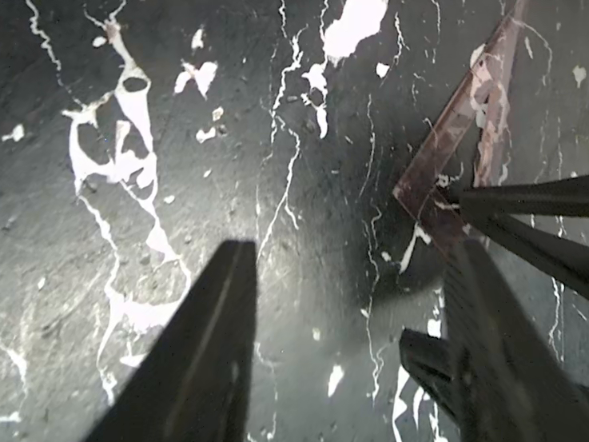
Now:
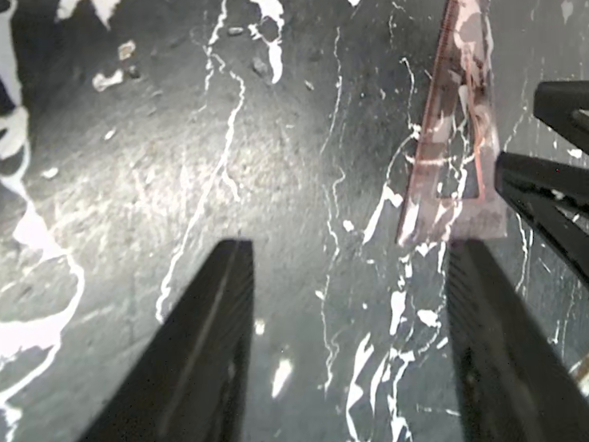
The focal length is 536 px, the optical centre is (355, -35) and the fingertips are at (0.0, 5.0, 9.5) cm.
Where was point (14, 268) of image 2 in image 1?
[147, 265]
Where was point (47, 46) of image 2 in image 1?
[168, 111]
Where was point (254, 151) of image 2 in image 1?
[309, 190]
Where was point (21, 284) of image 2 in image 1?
[151, 277]
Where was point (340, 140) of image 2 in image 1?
[375, 184]
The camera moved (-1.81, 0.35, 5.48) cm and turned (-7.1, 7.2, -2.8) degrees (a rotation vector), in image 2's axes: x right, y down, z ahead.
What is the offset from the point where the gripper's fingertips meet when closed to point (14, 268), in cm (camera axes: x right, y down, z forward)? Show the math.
Match in image 1: (147, 265)
Lens distortion: small, but non-square pixels can throw off triangulation
Depth by eye ≈ 11.5 cm
Right of the camera ≈ -7.3 cm
Down from the camera ≈ 6.1 cm
Offset = (right, down, depth) − fingertips = (-7.3, 6.1, 11.5) − (0.0, 5.0, 9.5) = (-7.3, 1.1, 2.0) cm
Between the fingers? no
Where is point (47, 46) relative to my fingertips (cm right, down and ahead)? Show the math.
Match in image 1: (168, 111)
Lens distortion: small
With the camera's turn undone = (168, 111) rotated by (7.1, -7.2, 2.8) degrees = (89, 36)
Parallax in x = 89 − 47 = 42 px
Pixels from centre = 89 − 355 = -266 px
Depth = (focal length × move right − pixels from centre × move ahead) / parallax = (536 × (-1.81) − (-266) × 5.48) / 42 = (-970.16 − (-1457.68)) / 42 = 487.52 / 42 = 11.6 cm
Right of the camera = (x − centre x) × depth / focal length = (47 − 355) × 11.6 / 536 = -6.7 cm
Down from the camera = (y − centre y) × depth / focal length = (46 − (-35)) × 11.6 / 536 = 1.8 cm
Offset = (right, down, depth) − fingertips = (-6.7, 1.8, 11.6) − (0.0, 5.0, 9.5) = (-6.7, -3.2, 2.1) cm
Between the fingers? no
